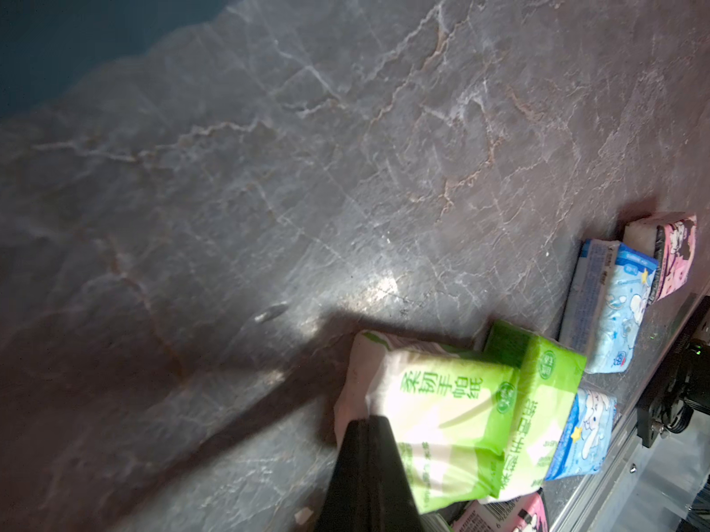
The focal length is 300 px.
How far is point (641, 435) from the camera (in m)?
0.327
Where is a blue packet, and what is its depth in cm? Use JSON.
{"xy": [585, 440], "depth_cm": 17.3}
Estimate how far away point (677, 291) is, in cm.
32.2
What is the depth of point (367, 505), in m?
0.064
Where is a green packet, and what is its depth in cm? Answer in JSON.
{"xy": [550, 364], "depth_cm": 13.9}
